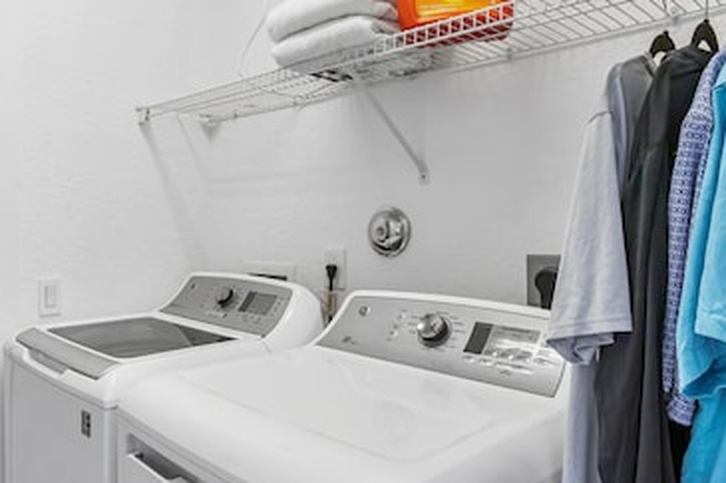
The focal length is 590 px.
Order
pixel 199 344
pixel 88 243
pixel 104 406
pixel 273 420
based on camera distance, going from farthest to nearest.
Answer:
pixel 88 243 > pixel 199 344 > pixel 104 406 > pixel 273 420

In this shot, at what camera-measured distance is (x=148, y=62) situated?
6.69 ft

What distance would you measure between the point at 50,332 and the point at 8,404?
10.6 inches

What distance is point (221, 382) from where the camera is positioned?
1.14 m

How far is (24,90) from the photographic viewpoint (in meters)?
1.69

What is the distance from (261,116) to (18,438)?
50.6 inches

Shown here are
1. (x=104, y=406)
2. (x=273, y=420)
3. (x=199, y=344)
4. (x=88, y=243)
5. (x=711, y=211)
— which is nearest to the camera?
(x=711, y=211)

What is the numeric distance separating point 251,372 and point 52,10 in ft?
4.59

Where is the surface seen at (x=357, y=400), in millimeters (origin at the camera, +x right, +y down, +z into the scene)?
(-19, 284, 1098)

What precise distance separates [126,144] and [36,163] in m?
0.33

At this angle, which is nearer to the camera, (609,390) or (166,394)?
(609,390)

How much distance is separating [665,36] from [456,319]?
2.18ft

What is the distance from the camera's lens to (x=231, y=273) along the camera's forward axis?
2097 millimetres

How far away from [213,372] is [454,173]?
82 cm

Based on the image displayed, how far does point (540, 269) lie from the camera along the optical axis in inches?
56.9

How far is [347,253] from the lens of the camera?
1849 millimetres

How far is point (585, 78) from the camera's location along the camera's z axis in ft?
4.62

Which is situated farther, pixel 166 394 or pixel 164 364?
pixel 164 364

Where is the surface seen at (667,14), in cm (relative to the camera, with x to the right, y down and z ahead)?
(59, -45, 127)

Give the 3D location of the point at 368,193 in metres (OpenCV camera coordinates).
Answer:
(0.01, -0.15, 1.80)

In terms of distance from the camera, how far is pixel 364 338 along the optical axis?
4.83ft

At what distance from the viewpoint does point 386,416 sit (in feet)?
3.33

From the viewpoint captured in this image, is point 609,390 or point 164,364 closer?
point 609,390
